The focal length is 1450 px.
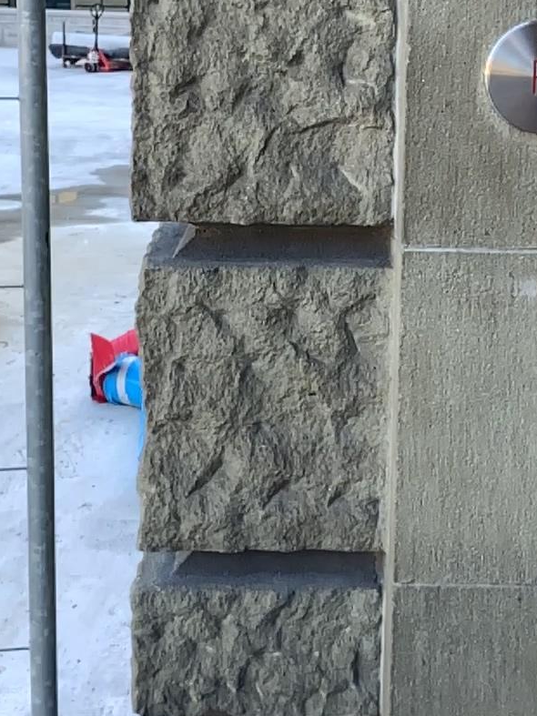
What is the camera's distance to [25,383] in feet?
7.63

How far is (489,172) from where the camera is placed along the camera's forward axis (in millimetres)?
2029

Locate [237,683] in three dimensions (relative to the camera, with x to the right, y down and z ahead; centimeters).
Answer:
(-5, 50, 233)

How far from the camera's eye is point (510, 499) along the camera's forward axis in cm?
216

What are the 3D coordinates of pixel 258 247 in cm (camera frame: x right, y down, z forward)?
(-2, -17, 218)

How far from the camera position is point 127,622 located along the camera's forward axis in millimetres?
2349

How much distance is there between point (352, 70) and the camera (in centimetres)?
206

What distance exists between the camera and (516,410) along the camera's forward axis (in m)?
2.12

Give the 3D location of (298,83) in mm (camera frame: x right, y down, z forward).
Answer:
(43, -395, 2061)

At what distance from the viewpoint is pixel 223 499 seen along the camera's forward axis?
2241 mm

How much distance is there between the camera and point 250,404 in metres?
2.20

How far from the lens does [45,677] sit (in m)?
2.50
